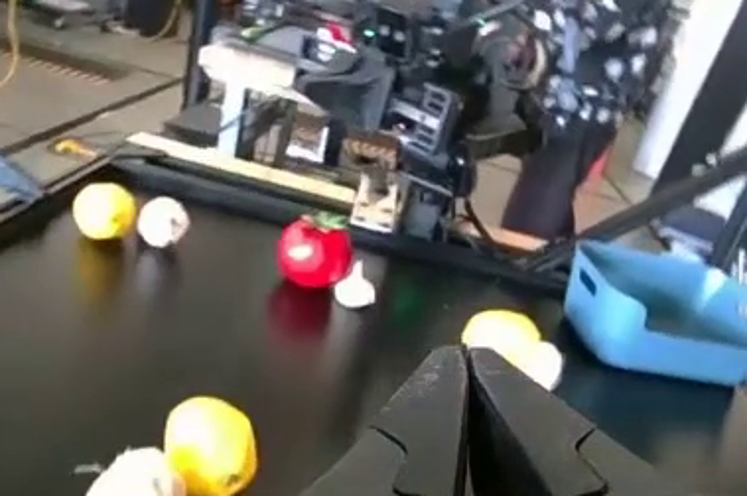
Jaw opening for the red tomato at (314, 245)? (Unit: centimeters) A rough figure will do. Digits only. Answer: 7
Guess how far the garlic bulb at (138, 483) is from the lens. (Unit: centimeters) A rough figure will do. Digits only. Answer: 31
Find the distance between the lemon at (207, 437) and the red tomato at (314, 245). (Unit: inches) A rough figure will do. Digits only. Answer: 10
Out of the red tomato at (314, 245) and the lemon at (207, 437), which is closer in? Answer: lemon
